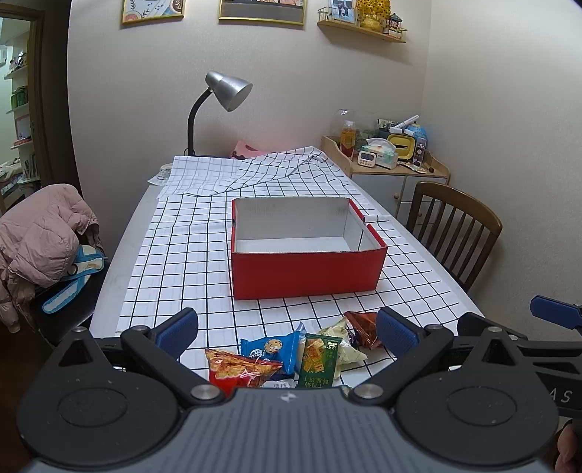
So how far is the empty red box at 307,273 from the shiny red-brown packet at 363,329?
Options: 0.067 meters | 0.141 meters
0.141 meters
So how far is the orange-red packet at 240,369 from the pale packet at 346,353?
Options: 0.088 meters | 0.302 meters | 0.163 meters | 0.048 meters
0.163 meters
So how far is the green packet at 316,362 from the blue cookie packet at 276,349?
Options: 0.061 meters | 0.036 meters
0.061 meters
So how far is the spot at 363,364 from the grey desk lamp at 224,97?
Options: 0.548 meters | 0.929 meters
0.929 meters
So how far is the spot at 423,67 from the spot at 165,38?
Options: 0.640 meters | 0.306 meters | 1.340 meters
1.340 meters
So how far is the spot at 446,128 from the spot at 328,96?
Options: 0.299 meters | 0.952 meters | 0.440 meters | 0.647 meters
0.647 meters
